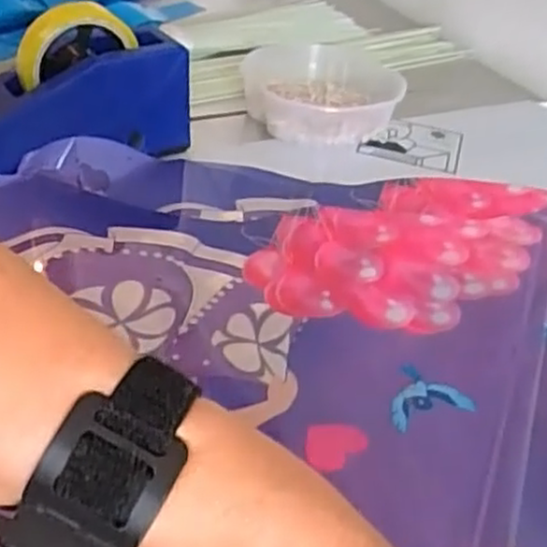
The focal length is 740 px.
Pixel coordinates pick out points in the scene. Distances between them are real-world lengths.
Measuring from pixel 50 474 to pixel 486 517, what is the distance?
0.795 feet

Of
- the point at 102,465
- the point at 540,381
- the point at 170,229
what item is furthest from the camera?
the point at 170,229

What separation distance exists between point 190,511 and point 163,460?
1.6 centimetres

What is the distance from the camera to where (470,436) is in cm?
41.5

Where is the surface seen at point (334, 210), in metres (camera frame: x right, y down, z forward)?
(0.049, -0.051, 0.595)

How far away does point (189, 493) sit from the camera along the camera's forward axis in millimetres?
209

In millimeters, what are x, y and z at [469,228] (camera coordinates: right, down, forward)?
(159, -37, 598)

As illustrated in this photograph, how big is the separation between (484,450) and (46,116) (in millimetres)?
389

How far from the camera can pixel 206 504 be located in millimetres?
209

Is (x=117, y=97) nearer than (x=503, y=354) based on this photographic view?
No

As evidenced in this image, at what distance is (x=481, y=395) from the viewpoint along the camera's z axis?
1.445ft

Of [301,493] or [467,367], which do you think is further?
[467,367]

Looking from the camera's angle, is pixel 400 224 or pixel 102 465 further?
pixel 400 224

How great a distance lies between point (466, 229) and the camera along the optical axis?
1.957 feet

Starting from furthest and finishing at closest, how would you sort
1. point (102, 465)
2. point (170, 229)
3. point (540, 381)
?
point (170, 229) → point (540, 381) → point (102, 465)

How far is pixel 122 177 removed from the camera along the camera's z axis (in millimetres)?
600

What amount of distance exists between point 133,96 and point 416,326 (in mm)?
297

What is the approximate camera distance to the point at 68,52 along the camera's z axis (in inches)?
22.81

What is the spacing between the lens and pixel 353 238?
0.574 metres

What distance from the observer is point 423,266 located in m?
0.551

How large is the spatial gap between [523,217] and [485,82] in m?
0.305

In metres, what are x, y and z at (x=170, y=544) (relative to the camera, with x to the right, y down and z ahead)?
(-0.029, 0.076, 0.214)

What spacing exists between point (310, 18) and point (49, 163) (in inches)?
18.27
